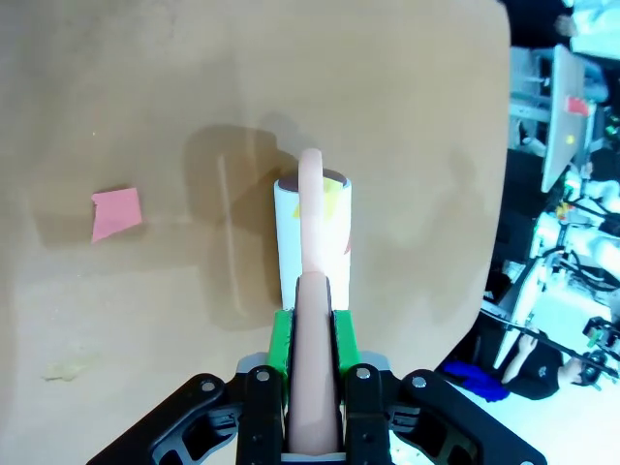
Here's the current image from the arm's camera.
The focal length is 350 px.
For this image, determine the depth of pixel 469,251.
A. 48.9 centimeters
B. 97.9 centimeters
A. 48.9 centimeters
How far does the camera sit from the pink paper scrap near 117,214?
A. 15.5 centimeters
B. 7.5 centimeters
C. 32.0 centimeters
A. 15.5 centimeters
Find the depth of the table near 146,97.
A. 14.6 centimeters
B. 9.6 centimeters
A. 14.6 centimeters
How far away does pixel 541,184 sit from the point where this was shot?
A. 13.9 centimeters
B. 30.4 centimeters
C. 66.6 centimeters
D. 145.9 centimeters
D. 145.9 centimeters
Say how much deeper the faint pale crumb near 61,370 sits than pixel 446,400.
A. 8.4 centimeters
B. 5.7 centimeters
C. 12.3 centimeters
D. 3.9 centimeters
B. 5.7 centimeters
